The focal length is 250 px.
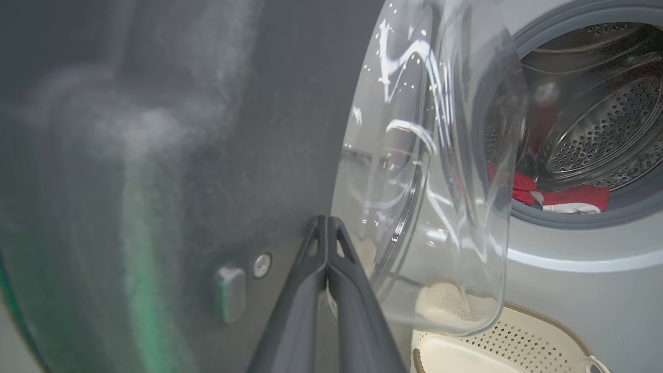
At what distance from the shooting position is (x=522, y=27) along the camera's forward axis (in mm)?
328

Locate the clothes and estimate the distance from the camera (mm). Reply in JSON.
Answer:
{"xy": [561, 196], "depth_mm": 412}

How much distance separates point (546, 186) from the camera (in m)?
0.42

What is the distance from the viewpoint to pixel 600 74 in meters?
0.34

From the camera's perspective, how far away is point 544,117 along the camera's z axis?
0.39 meters

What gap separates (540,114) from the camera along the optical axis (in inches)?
15.45

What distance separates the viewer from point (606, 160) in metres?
0.38

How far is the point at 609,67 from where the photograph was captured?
1.075 feet
